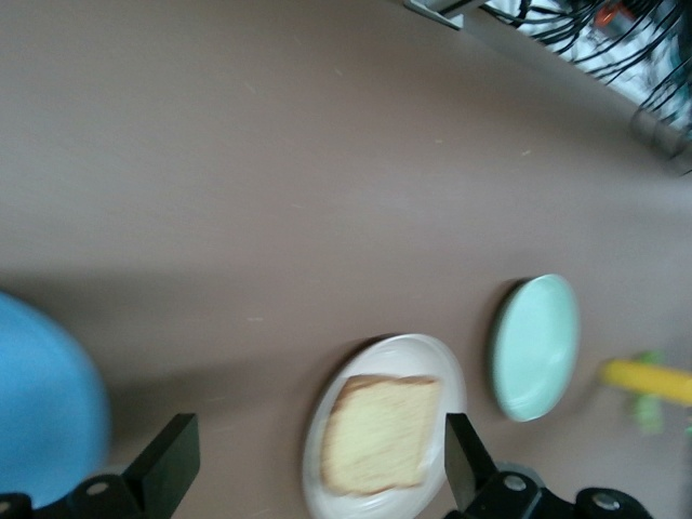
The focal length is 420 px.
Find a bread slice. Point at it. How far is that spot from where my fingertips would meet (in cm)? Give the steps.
Where the fingertips would meet: at (323, 422), depth ≈ 16.4 cm
Bread slice: at (381, 422), depth ≈ 41.5 cm
Forward = object depth - fingertip depth = 41.5 - 16.4 = 25.1 cm
Right of the fingertips ≈ 4.2 cm
Down from the fingertips ≈ 9.5 cm
Straight-line distance = √(forward² + right² + down²) = √(25.1² + 4.2² + 9.5²) = 27.2 cm
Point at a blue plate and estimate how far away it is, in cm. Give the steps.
Position in the image: (536, 327)
Edge pixels: (530, 418), (539, 277)
Size in the image = √((539 - 530)² + (418 - 277)²) = 141 px
True size ≈ 19.9 cm
Depth = focal length × true size / size in the image = 420 × 19.9 / 141 = 59.3 cm
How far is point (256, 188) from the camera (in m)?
0.33
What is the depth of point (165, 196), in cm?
28.8
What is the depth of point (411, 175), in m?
0.43
